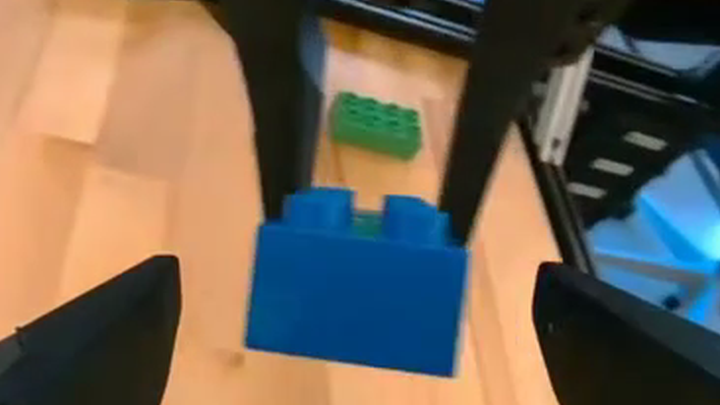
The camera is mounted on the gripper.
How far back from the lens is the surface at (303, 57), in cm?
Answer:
around 16.0 cm
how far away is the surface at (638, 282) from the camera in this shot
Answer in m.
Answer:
around 1.800 m
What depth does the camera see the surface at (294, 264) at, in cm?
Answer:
around 13.3 cm
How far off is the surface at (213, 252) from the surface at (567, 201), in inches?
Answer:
around 11.8 in
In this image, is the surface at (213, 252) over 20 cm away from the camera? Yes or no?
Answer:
yes
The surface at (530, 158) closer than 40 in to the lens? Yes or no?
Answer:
yes
